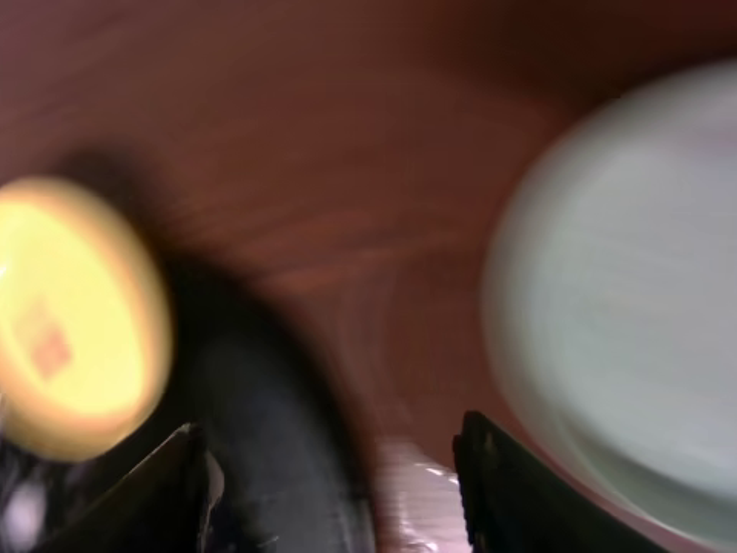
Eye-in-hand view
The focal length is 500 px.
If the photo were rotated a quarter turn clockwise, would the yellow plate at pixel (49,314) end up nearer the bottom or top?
top

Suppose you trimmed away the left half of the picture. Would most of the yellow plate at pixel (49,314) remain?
no

